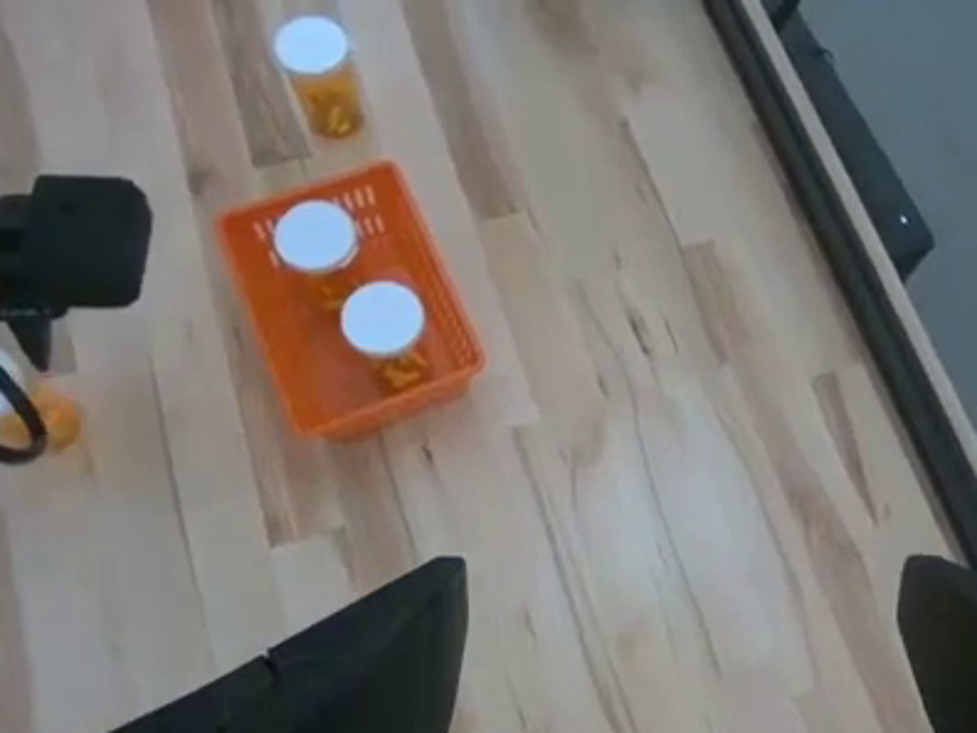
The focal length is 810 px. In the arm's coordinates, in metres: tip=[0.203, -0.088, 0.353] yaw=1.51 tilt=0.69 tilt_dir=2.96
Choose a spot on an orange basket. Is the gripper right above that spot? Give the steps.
Orange basket: at (312, 366)
Spot straight below the gripper: (562, 689)
Offset right in the image: about -0.162 m
Offset up in the image: about 0.192 m
Image right, in the arm's axes = (cos(yaw), sin(yaw)) = (cos(1.51), sin(1.51)) = (0.061, 0.998)
Image up, in the arm's axes = (-sin(yaw), cos(yaw)) = (-0.998, 0.061)
Move = offset right * image right + offset up * image up = -0.162 * (0.061, 0.998) + 0.192 * (-0.998, 0.061) = (-0.201, -0.150) m
New position = tip + move = (0.203, -0.088) + (-0.201, -0.150) = (0.002, -0.238) m
Length of the move = sqrt((-0.201)^2 + (-0.150)^2) = 0.251 m
Lined up (within 0.02 m)? 0.251 >= 0.02, so no
